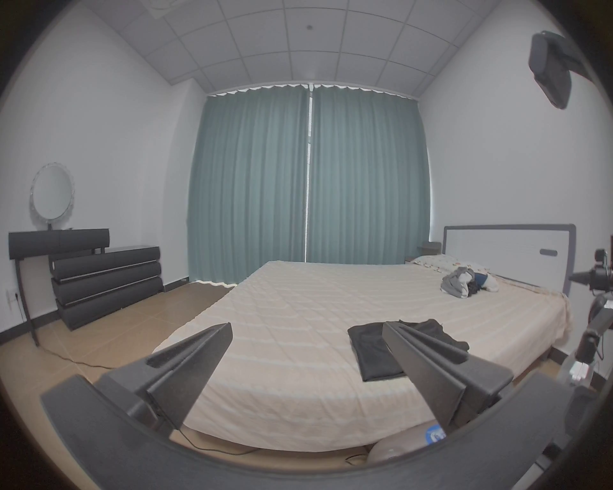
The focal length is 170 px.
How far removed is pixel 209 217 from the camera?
1.957 m

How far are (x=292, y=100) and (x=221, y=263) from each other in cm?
241.3

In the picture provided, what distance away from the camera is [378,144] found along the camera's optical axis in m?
1.848

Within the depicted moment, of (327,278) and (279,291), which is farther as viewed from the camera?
(327,278)

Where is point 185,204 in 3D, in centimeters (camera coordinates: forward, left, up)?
(187.9, 159.9, 53.8)

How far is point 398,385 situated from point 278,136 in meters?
2.393

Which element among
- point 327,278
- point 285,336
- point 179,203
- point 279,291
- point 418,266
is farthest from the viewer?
point 179,203

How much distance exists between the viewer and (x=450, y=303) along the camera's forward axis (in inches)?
23.89

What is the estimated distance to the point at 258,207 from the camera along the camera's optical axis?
1941mm

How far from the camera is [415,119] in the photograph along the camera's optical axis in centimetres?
177.9

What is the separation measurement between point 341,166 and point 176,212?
6.992 feet

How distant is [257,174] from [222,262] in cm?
119.8

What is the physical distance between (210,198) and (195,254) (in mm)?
766

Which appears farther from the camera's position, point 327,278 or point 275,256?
point 275,256

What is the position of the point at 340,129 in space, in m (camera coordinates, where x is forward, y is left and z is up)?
(1.847, -0.454, 1.488)

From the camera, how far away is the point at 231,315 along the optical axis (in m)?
0.523

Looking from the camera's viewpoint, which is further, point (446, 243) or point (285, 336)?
point (446, 243)

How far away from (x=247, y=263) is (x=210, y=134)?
189.7cm

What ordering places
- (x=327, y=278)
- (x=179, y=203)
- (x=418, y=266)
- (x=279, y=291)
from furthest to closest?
(x=179, y=203)
(x=418, y=266)
(x=327, y=278)
(x=279, y=291)

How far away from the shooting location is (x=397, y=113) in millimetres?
1798

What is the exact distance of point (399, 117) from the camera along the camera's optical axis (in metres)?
1.800

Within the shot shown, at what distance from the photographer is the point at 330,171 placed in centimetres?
189.4

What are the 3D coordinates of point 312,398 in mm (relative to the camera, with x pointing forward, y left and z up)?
(253, -15, -301)
